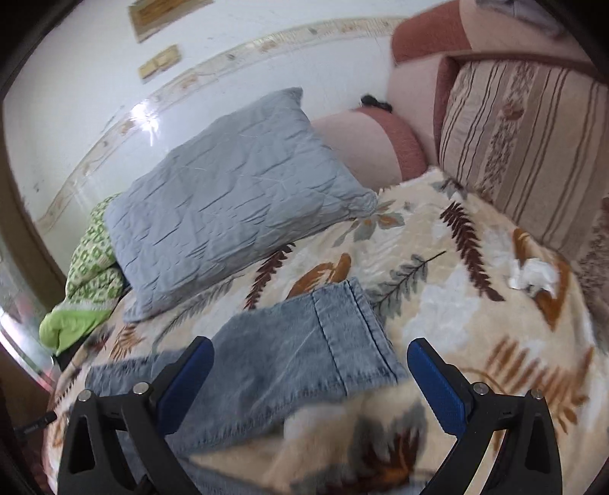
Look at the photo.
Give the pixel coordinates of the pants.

column 305, row 343

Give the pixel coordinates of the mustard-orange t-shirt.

Mustard-orange t-shirt not visible.

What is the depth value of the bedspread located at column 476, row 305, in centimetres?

22.4 centimetres.

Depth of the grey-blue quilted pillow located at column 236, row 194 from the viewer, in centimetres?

42.7 centimetres.

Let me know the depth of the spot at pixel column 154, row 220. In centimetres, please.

44.7 centimetres.

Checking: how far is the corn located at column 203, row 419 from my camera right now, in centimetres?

No corn visible.

